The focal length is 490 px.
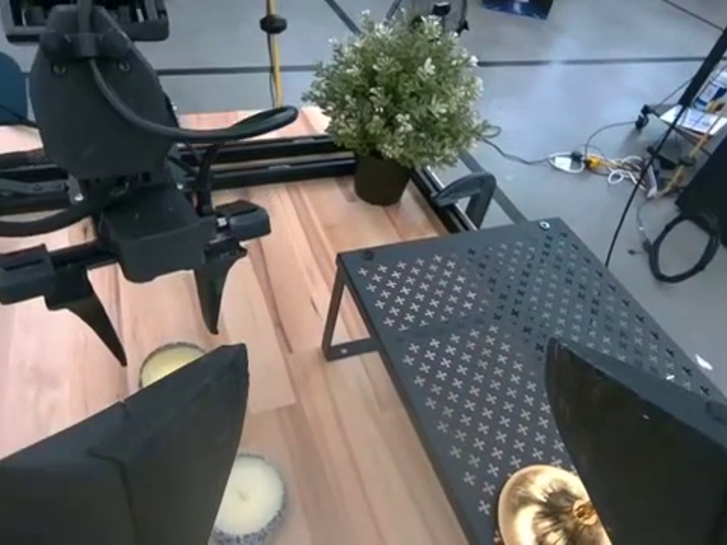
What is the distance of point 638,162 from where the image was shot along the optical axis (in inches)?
99.15

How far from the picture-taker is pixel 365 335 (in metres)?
0.495

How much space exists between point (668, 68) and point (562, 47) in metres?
0.758

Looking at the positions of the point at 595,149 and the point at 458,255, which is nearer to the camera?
the point at 458,255

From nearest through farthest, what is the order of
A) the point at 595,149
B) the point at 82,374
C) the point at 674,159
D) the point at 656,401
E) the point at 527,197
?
the point at 656,401 → the point at 82,374 → the point at 527,197 → the point at 674,159 → the point at 595,149

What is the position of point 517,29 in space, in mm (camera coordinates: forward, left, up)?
(3658, -1138, 1802)

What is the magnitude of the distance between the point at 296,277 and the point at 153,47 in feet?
8.644

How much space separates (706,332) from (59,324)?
2.035 metres

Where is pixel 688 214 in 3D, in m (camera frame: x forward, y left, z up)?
(2.018, -1.325, 0.238)

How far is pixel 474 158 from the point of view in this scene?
7.704 ft

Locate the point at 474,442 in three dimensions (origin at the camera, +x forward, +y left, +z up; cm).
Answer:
(28.9, -6.5, -10.0)

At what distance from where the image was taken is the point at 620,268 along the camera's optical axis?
1.954 metres

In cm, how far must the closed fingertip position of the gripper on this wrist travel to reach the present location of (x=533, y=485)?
20.3

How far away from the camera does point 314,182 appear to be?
0.655 meters

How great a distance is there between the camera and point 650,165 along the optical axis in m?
2.437

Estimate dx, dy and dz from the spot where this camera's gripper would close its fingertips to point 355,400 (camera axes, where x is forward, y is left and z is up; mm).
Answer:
(336, 16, -97)

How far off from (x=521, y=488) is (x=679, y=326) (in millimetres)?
1852

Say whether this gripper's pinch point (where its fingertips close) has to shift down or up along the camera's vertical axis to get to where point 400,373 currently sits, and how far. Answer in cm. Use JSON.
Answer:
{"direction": "down", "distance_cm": 4.5}

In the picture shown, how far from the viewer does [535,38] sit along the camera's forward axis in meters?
3.579

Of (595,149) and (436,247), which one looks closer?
(436,247)

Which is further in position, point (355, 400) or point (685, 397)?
point (355, 400)

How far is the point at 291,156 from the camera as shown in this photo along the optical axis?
2.186 ft

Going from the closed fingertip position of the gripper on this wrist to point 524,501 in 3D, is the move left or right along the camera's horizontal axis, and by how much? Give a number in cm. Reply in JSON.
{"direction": "right", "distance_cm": 7.6}

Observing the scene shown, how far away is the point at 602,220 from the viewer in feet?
7.099

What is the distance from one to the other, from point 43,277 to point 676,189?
2700 mm

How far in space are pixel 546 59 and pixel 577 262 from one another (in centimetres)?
339.7

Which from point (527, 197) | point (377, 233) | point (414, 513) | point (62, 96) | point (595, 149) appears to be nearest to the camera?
point (62, 96)
